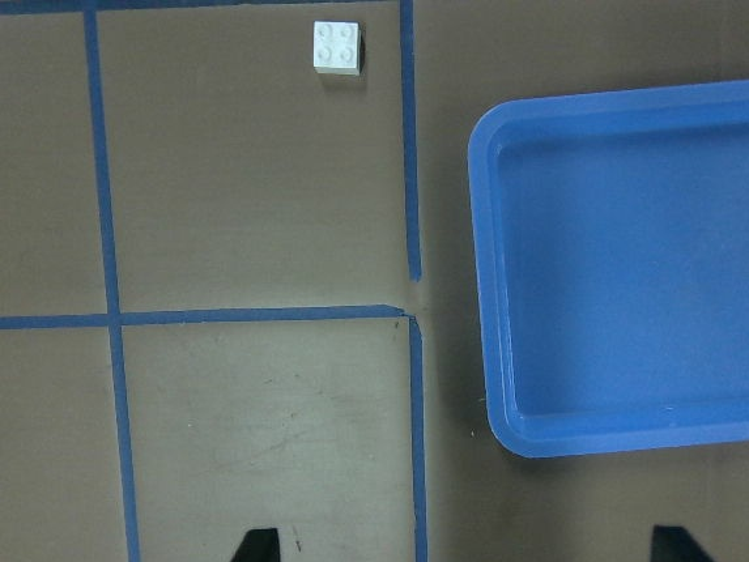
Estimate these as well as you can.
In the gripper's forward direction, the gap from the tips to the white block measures 31.3 cm.
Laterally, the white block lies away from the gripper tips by 7.8 cm left.
